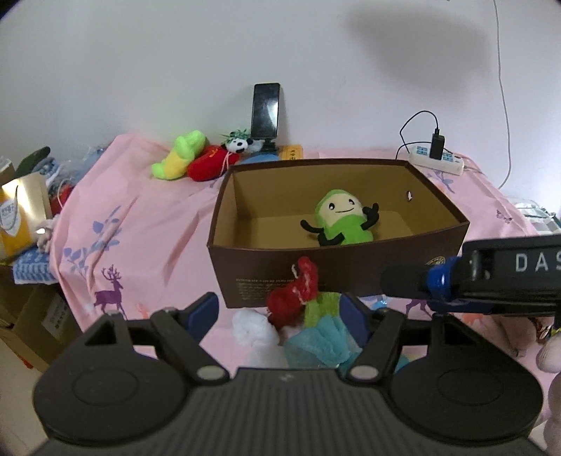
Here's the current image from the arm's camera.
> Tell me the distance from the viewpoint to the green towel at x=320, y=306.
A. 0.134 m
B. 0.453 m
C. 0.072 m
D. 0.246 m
D. 0.246 m
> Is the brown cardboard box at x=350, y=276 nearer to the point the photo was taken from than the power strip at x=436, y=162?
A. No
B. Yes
B. Yes
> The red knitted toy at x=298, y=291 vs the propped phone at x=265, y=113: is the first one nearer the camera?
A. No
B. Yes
B. Yes
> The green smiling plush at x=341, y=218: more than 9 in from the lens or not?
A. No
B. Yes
B. Yes
